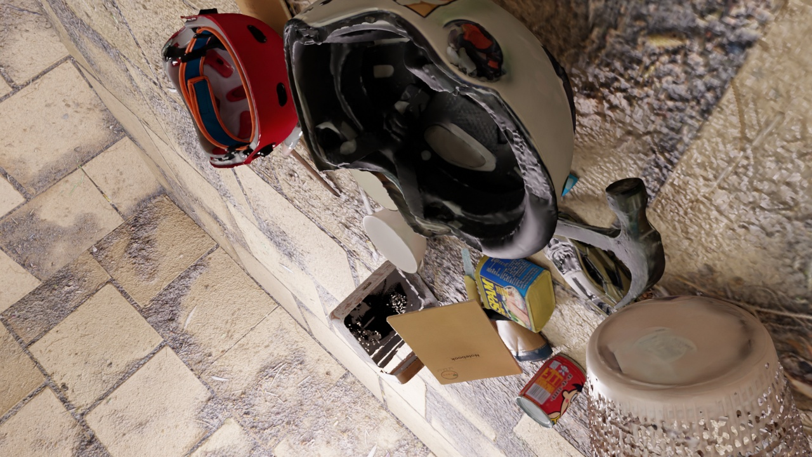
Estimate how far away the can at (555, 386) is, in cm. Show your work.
Edges: (575, 361), (530, 416)
True span: about 10.7 cm
Apparent span = sqrt((575 - 530)^2 + (416 - 361)^2) = 71 px
Focal length: about 580 px
Depth = focal length * true span / apparent span = 580 * 10.7 / 71 = 87.4 cm
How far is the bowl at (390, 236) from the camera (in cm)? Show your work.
Edges: (364, 216), (418, 270)
True span: about 12.0 cm
Apparent span = sqrt((418 - 364)^2 + (270 - 216)^2) = 76 px
Depth = focal length * true span / apparent span = 580 * 12.0 / 76 = 91.6 cm
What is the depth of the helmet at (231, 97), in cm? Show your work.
Edges: (200, 10), (250, 163)
True span: about 22.6 cm
Apparent span = sqrt((250 - 200)^2 + (163 - 10)^2) = 161 px
Depth = focal length * true span / apparent span = 580 * 22.6 / 161 = 81.4 cm
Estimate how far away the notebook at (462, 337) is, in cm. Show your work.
Edges: (387, 319), (521, 372)
True span: about 22.7 cm
Apparent span = sqrt((521 - 387)^2 + (372 - 319)^2) = 144 px
Depth = focal length * true span / apparent span = 580 * 22.7 / 144 = 91.4 cm
